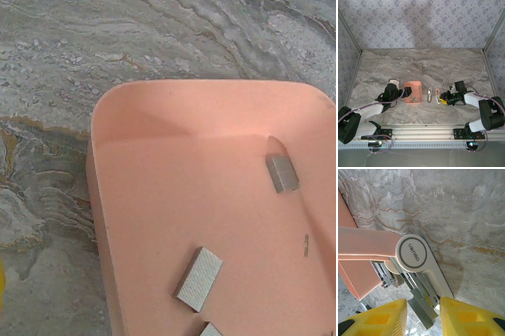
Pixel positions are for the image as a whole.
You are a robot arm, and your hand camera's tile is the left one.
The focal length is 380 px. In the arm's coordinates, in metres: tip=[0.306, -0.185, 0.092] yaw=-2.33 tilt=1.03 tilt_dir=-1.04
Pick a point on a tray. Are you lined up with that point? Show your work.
Tray: pixel (95, 189)
Going straight down, the gripper lands at: (112, 302)
Offset right in the picture ≈ -0.018 m
Offset up in the picture ≈ 0.034 m
Picture right, in the arm's axes = (cos(yaw), sin(yaw)) = (cos(-2.33), sin(-2.33)) = (-0.688, -0.725)
Picture up, in the arm's axes = (-sin(yaw), cos(yaw)) = (0.725, -0.688)
Move = offset right * picture right + offset up * picture up = -0.018 * (-0.688, -0.725) + 0.034 * (0.725, -0.688) = (0.037, -0.010) m
New position = tip + move = (0.306, -0.185) + (0.037, -0.010) = (0.343, -0.195) m
Distance to move = sqrt(0.037^2 + (-0.010)^2) = 0.038 m
Lined up (within 0.02 m)? 0.038 >= 0.02, so no
